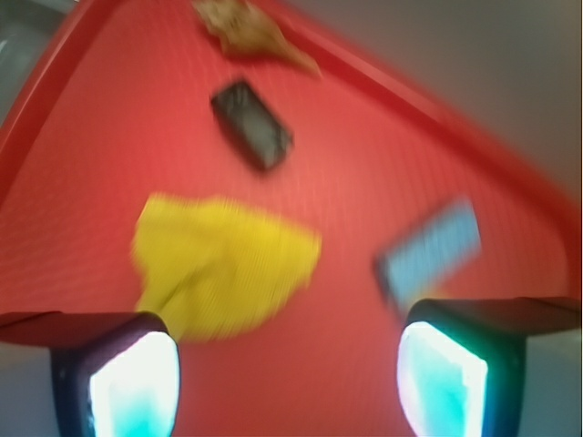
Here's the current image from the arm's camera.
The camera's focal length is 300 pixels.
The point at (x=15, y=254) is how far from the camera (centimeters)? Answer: Around 18.2 centimeters.
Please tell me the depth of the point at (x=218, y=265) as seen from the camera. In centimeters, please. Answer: That's 18.6 centimeters.
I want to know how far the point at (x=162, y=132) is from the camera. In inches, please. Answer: Roughly 7.6 inches from the viewpoint.
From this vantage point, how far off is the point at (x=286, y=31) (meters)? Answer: That's 0.193 meters.
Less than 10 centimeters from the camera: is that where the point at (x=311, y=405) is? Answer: No.
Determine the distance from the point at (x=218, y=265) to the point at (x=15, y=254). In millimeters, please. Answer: approx 133 millimeters
